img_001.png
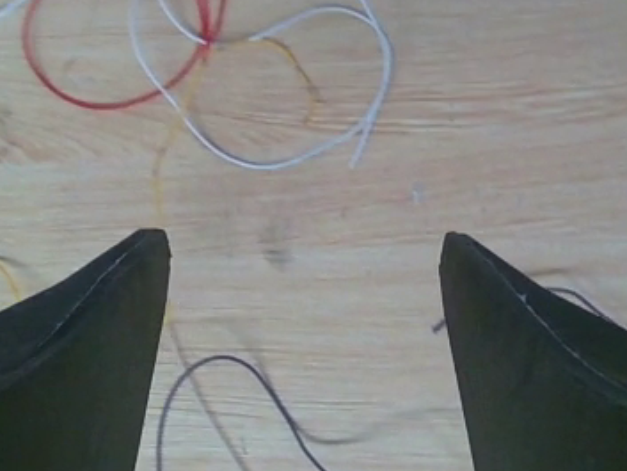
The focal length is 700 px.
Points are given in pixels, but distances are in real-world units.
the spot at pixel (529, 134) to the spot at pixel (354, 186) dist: 8.8 cm
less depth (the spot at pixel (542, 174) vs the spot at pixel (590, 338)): the spot at pixel (590, 338)
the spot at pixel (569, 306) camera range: 10.3 cm
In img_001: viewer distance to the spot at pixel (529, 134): 33.0 cm
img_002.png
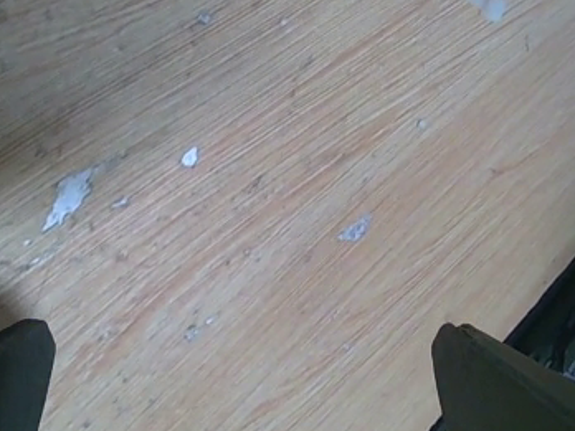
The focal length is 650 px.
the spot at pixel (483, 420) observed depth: 11.7 cm
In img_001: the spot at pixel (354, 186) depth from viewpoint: 34.0 cm
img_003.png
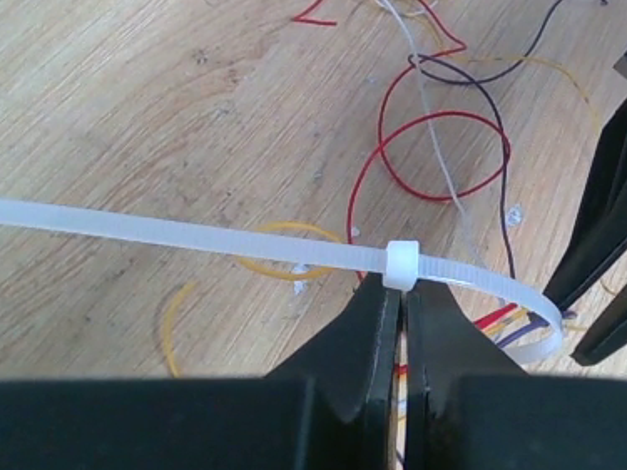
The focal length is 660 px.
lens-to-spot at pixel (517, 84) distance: 37.1 cm
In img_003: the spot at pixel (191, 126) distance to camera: 33.2 cm
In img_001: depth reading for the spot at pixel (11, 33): 36.7 cm
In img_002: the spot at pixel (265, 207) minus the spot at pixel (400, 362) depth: -10.2 cm
